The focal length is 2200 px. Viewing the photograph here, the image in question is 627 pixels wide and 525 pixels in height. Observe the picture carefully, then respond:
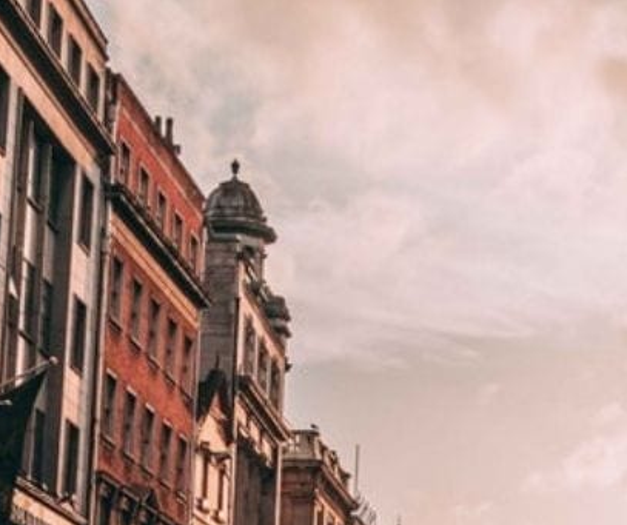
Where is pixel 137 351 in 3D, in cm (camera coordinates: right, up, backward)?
(-476, -243, -6030)

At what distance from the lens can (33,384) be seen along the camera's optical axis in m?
37.0

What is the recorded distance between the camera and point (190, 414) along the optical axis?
67.1m

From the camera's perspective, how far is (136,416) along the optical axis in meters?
60.3

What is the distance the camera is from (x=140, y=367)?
6075 cm

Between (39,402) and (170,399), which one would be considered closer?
(39,402)

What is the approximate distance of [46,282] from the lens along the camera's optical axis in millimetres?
51904

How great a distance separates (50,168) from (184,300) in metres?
14.7

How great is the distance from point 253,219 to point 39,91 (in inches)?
1134

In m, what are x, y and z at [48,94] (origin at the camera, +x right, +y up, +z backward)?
(-6.02, 3.82, -50.90)

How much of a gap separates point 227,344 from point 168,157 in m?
11.1

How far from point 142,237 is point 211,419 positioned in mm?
11581

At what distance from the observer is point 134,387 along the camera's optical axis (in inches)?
2363

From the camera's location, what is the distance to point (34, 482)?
4947 centimetres

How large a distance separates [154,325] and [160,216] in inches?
126

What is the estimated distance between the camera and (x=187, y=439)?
219ft

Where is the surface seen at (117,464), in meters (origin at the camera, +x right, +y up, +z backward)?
(-5.10, -5.27, -57.82)

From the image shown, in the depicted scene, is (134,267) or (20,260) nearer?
(20,260)

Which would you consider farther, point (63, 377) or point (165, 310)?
point (165, 310)

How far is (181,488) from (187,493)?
2.36ft

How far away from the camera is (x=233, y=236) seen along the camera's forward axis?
77257 millimetres
